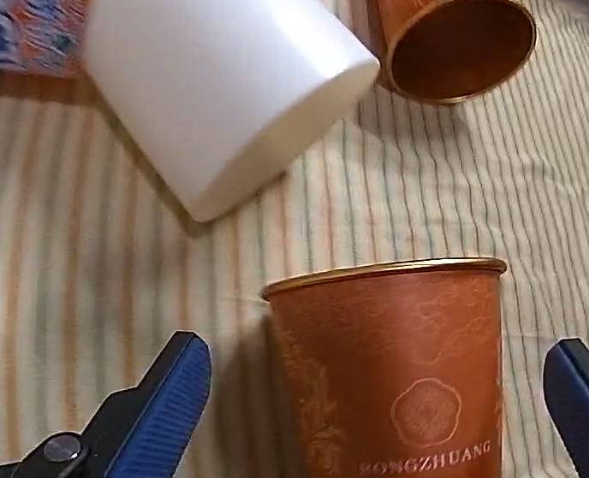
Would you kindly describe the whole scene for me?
Two reddish-brown cups with gold-coloured rims and a white cup-like container lie on a striped cloth. The nearest cup is decorated with a flower-shaped emblem and lettering, and it sits between two dark gripper fingers with blue inner surfaces. Part of a colourful patterned item shows in the upper left corner.
Depth-wise, how much farther is pixel (x=156, y=139) than pixel (x=461, y=408), in centimetres?
~2.2 centimeters
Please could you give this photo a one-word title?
Cups
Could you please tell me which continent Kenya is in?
It's in Africa.
From this vantage point, how far off is the white cup at (x=221, y=50), in centimetres?
~12.6 centimeters
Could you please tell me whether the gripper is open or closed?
The gripper is open, with its two fingers spread apart.
